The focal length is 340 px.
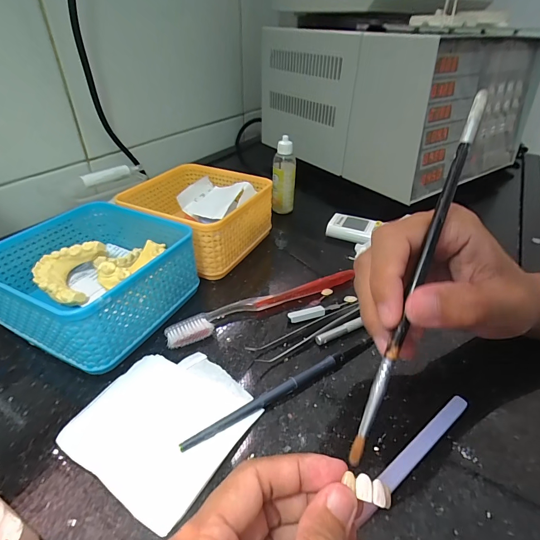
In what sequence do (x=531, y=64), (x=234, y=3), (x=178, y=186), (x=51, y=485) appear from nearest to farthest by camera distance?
(x=51, y=485) → (x=178, y=186) → (x=531, y=64) → (x=234, y=3)

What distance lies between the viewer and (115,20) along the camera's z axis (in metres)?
0.895

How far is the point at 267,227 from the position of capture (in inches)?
16.07

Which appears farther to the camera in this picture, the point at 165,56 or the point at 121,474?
the point at 165,56

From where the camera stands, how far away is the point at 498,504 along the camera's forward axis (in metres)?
0.184

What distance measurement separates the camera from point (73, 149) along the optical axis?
53.5 cm

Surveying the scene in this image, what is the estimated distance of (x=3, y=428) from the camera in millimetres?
213

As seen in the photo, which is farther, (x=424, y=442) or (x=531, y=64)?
(x=531, y=64)

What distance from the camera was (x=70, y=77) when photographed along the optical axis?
1.388 ft

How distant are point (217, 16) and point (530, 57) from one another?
0.585 meters

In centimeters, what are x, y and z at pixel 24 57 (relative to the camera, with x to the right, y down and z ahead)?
(-32.6, -28.2, 44.7)

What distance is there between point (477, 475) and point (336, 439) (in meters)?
0.081

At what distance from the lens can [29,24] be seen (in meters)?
0.419

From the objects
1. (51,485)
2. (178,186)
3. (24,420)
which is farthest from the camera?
(178,186)

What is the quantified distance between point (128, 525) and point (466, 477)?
188 mm

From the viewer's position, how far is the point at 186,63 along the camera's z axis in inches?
34.68

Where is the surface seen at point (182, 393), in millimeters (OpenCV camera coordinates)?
(-60, 84, 230)

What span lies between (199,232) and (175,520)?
212 mm

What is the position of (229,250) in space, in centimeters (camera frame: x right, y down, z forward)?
(-4.0, -2.0, 33.6)

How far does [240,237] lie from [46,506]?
0.818 ft

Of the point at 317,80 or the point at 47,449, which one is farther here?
the point at 317,80

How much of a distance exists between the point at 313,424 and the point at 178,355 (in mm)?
114

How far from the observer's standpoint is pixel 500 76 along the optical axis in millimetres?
521
